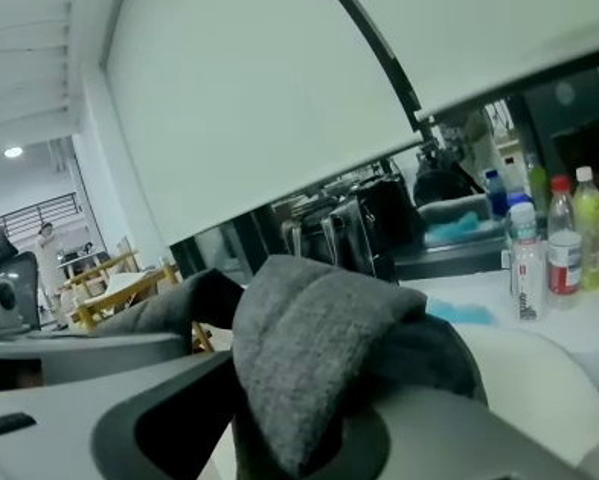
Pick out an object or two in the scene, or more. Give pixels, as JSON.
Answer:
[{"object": "grey strap", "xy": [311, 339]}]

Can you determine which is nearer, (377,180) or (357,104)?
(357,104)

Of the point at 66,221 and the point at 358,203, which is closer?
the point at 358,203

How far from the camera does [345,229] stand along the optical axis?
543 mm

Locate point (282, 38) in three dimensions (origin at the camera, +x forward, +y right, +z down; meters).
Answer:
(0.510, -0.018, -0.541)

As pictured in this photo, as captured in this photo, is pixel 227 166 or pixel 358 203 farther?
pixel 227 166

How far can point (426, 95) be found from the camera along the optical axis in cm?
41.3

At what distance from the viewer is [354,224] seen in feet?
1.75

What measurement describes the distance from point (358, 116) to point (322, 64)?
160 millimetres

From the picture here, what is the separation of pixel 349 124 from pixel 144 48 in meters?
1.28

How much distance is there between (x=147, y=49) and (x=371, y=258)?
1466 mm

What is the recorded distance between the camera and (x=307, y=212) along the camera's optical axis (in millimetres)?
597

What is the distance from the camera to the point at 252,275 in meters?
1.04

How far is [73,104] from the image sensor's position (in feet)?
4.93

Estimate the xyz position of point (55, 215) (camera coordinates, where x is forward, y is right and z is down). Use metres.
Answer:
(3.276, -5.233, -0.562)

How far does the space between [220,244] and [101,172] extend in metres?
1.24

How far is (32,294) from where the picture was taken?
55.2cm

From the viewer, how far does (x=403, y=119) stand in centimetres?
45.6
